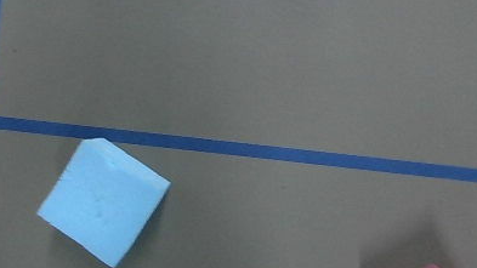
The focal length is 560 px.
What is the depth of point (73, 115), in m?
0.433
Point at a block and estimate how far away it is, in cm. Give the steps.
Location: (106, 195)
Endpoints: (62, 173), (143, 226)
Apparent size = sqrt((143 - 62)^2 + (226 - 173)^2) = 97 px
Actual size ≈ 6.4 cm
Depth = focal length * actual size / apparent size = 560 * 6.4 / 97 = 36.9 cm
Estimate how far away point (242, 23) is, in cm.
43.4
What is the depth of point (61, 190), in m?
0.370
